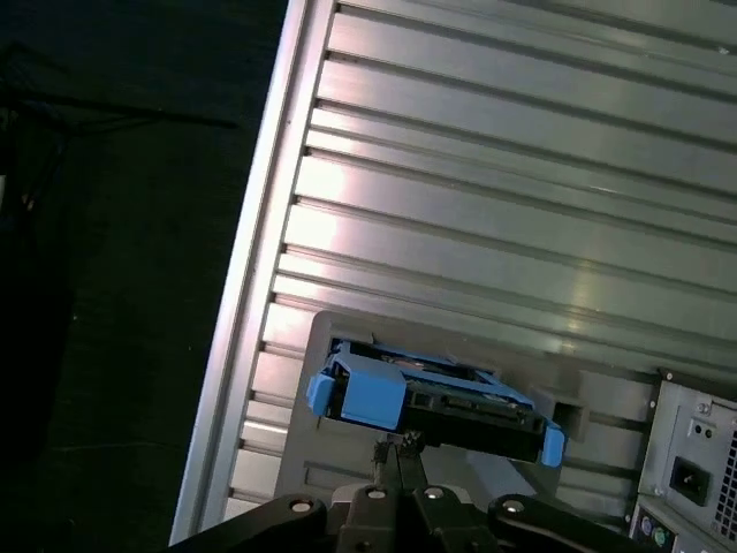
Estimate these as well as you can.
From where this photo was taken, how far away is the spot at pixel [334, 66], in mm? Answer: 362 mm.
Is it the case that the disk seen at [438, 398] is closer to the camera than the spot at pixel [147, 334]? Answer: Yes.
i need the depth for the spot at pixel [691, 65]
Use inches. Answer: 14.4 in.
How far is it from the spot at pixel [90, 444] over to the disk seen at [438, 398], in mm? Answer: 1222 mm.
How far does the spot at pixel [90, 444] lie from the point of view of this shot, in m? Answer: 1.126 m.
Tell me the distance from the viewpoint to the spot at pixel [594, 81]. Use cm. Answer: 36.5 cm.
